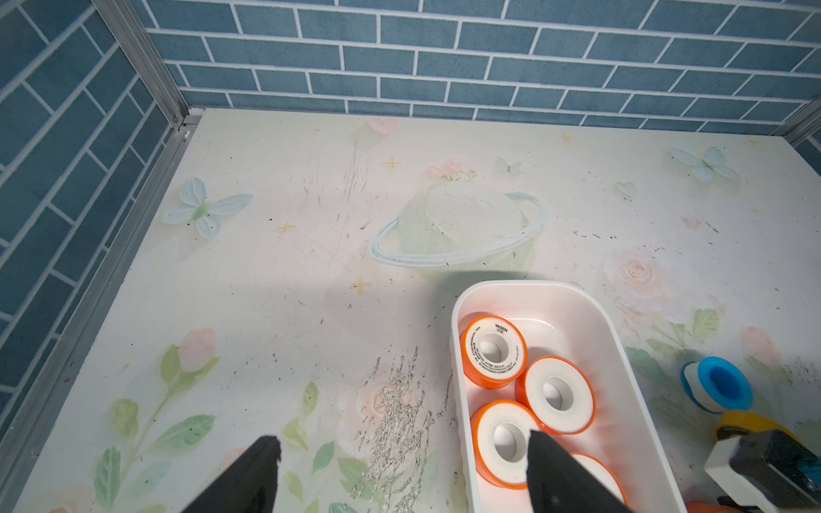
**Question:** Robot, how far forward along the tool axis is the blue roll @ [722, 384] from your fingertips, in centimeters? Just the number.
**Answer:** 17.2

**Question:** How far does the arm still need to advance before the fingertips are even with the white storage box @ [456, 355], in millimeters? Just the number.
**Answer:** 145

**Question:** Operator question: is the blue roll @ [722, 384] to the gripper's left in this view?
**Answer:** nope

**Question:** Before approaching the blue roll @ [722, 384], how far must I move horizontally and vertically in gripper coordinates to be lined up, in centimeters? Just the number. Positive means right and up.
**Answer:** [35.9, -16.0]

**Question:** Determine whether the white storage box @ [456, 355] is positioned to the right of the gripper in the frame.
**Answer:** yep

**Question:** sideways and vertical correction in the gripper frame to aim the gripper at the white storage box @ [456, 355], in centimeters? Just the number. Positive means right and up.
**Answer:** [5.2, -9.8]

